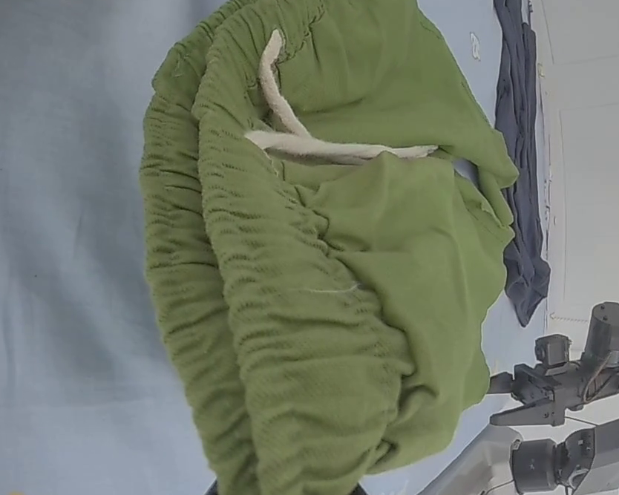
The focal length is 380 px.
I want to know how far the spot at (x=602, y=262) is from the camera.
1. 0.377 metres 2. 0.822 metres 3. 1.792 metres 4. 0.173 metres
2
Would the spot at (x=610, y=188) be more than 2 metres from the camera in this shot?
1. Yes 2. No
2
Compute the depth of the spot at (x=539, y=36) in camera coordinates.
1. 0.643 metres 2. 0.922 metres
2
